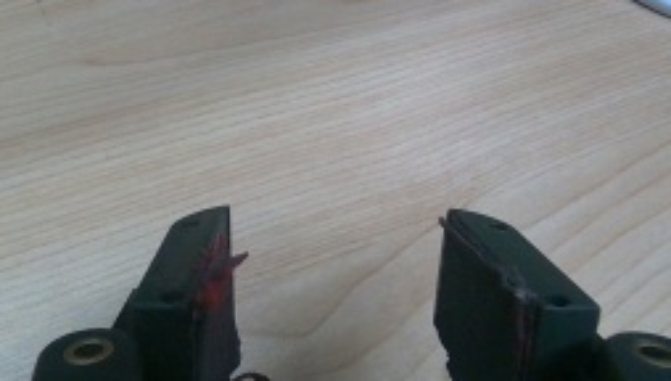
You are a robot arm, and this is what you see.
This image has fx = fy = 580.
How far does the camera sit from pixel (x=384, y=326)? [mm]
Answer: 134 millimeters
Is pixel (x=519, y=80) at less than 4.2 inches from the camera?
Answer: no
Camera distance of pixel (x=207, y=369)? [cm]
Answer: 7.5 centimeters
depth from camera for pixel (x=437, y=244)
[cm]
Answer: 15.1 centimeters
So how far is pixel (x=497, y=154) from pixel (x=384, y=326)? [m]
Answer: 0.067 meters
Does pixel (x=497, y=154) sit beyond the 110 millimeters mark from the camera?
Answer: yes
